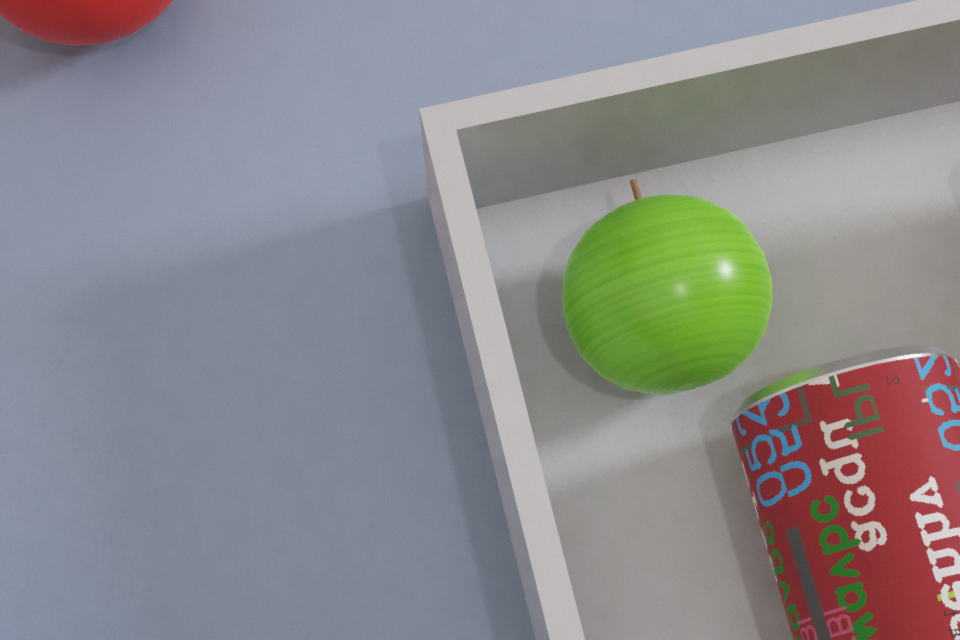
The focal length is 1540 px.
Tell me the distance between the surface at (527,397) and the surface at (883,186). Give it in cm. Digits only.
15.2
What's the z-distance of the surface at (243,114) from the camera in cm? Digits only.
57.2
Is the separation between the surface at (527,397) and the camera under 24 cm? Yes or no?
no
Could you estimate how far the surface at (766,438) is from the camera in cm? Digits only.
47.5
What depth does the camera see the surface at (606,23) at in cm? Digits only.
58.3
Check whether the distance from the camera to the surface at (160,609) exceeds 35 cm. Yes or no?
yes
